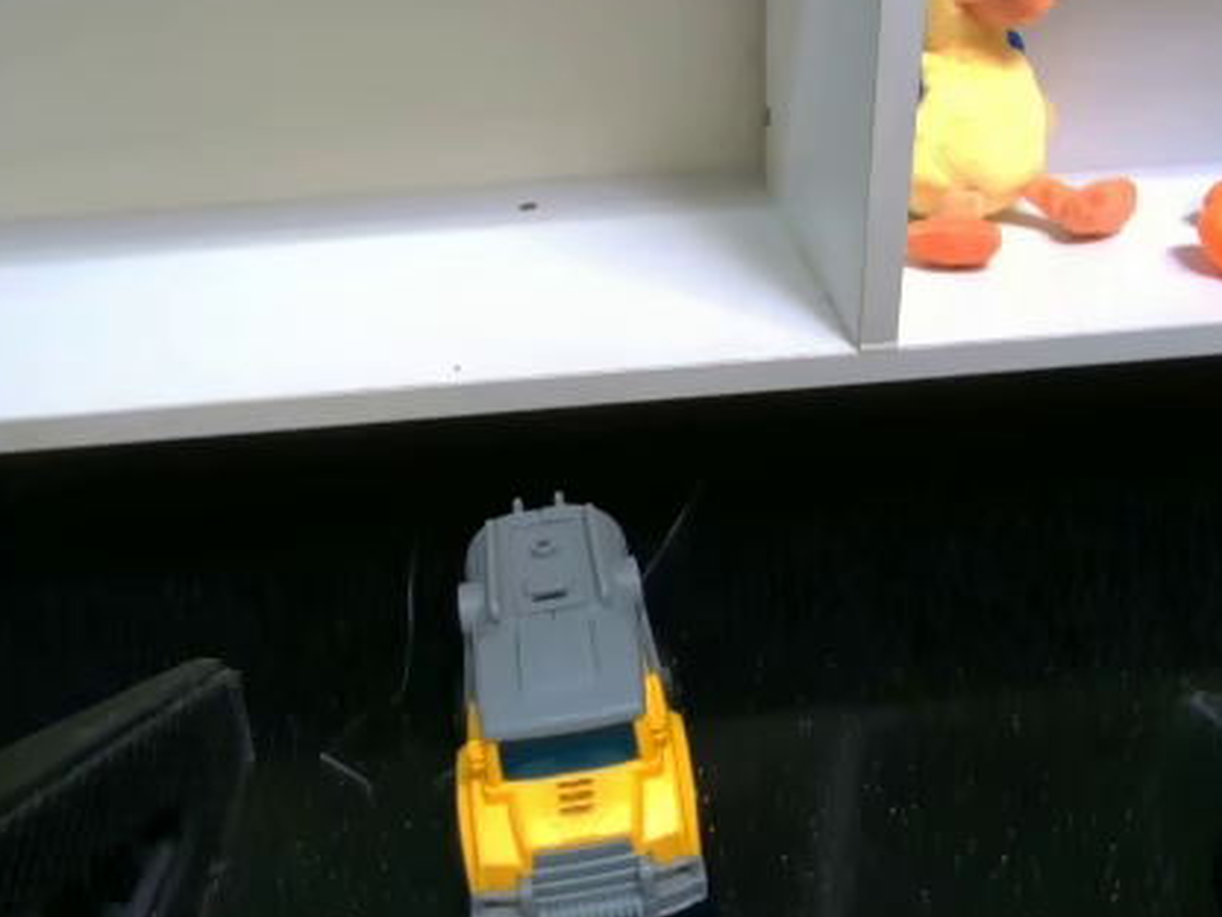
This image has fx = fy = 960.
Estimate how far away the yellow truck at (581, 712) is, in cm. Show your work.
Actual size ≈ 4.6 cm
Edges: (469, 727), (665, 702)
Apparent size = √((665 - 469)² + (727 - 702)²) = 198 px
Depth = focal length × actual size / apparent size = 960 × 4.6 / 198 = 22.3 cm
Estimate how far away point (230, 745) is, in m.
0.098
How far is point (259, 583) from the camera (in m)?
0.363
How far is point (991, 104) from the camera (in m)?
0.356
